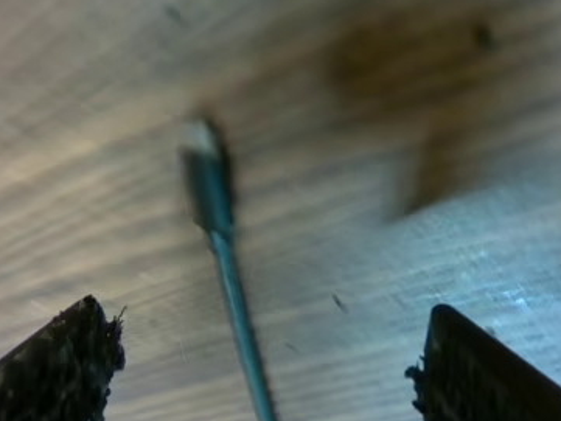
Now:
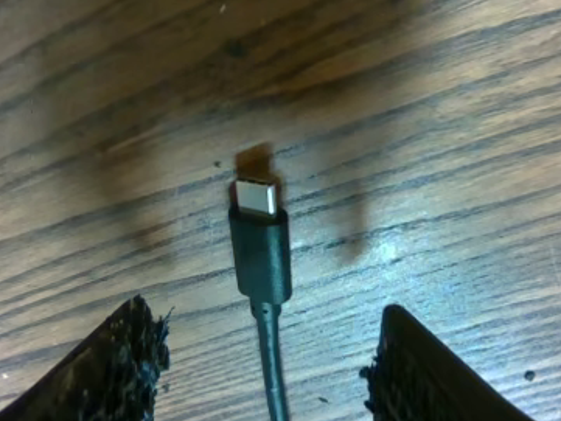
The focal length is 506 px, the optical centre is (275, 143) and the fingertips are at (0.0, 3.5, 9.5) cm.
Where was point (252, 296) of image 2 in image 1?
[203, 225]
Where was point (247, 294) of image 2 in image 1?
[199, 224]
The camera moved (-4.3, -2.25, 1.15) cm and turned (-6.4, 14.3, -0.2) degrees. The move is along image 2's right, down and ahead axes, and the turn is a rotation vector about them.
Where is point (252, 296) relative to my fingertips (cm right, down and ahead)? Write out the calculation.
Same point in image 1: (203, 225)
Lens distortion: small
Without the rotation = (203, 225) rotated by (6.4, -14.3, 0.2) degrees = (68, 171)
Parallax in x = 68 - 252 = -184 px
Pixels from centre = 68 - 275 = -207 px
Depth = (focal length × move right - pixels from centre × move ahead) / parallax = (506 × (-4.3) - (-207) × 1.15) / (-184) = (-2175.8 - (-238.05)) / (-184) = -1937.75 / (-184) = 10.5 cm
Right of the camera = (x - centre x) × depth / focal length = (252 - 275) × 10.5 / 506 = -0.5 cm
Down from the camera = (y - centre y) × depth / focal length = (296 - 143) × 10.5 / 506 = 3.2 cm
From the fingertips = (right, down, depth) - fingertips = (-0.5, 3.2, 10.5) - (0.0, 3.5, 9.5) = (-0.5, -0.3, 1.0) cm
Between the fingers? maybe
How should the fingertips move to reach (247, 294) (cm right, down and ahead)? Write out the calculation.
Same point in image 1: (199, 224)
Lens distortion: small
Without the rotation = (199, 224) rotated by (6.4, -14.3, 0.2) degrees = (63, 170)
Parallax in x = 63 - 247 = -184 px
Pixels from centre = 63 - 275 = -212 px
Depth = (focal length × move right - pixels from centre × move ahead) / parallax = (506 × (-4.3) - (-212) × 1.15) / (-184) = (-2175.8 - (-243.8)) / (-184) = -1932 / (-184) = 10.5 cm
Right of the camera = (x - centre x) × depth / focal length = (247 - 275) × 10.5 / 506 = -0.6 cm
Down from the camera = (y - centre y) × depth / focal length = (294 - 143) × 10.5 / 506 = 3.1 cm
From the fingertips = (right, down, depth) - fingertips = (-0.6, 3.1, 10.5) - (0.0, 3.5, 9.5) = (-0.6, -0.4, 1.0) cm
Between the fingers? maybe
